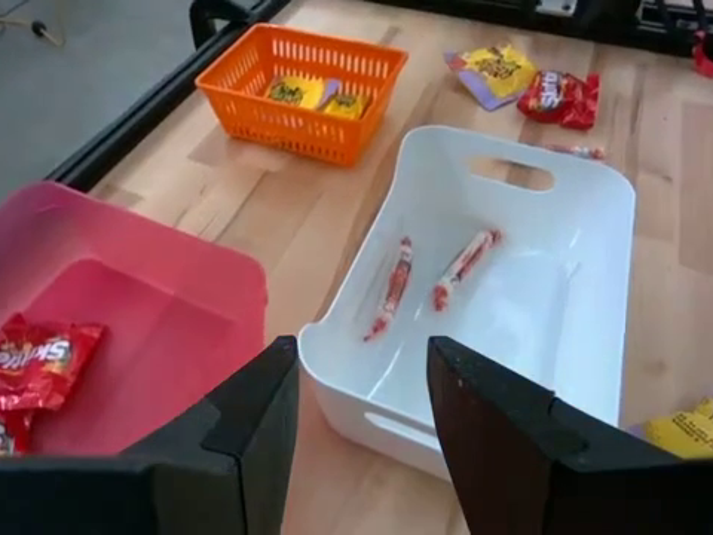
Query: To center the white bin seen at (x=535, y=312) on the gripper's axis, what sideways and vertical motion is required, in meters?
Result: To center the white bin seen at (x=535, y=312) on the tool axis, the gripper moves 0.131 m to the right and 0.078 m down.
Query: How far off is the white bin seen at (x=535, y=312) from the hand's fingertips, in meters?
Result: The fingertips are 0.244 m from the white bin seen at (x=535, y=312).
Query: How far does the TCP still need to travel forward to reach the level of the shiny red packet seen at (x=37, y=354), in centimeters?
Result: I'd say 16.1 cm.
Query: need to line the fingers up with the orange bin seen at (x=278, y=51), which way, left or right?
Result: Going by the photo, left.
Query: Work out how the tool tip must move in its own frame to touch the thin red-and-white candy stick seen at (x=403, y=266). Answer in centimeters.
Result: The hand-frame displacement from the fingertips to the thin red-and-white candy stick seen at (x=403, y=266) is 4.5 cm to the right, 5.3 cm down and 21.3 cm forward.
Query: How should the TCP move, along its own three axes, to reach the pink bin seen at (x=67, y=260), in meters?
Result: Measured from the fingertips in gripper coordinates, the pink bin seen at (x=67, y=260) lies 0.197 m to the left, 0.057 m down and 0.236 m forward.
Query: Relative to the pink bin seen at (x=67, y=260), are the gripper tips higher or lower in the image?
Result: In the image, the gripper tips appear lower than the pink bin seen at (x=67, y=260).
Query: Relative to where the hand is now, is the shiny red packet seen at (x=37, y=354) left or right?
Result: Hmm, left.
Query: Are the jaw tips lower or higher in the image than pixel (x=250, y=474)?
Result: In the image, the jaw tips appear higher than pixel (x=250, y=474).
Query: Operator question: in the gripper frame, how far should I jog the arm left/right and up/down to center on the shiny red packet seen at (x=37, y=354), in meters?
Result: To center the shiny red packet seen at (x=37, y=354) on the tool axis, the gripper moves 0.184 m to the left and 0.092 m down.
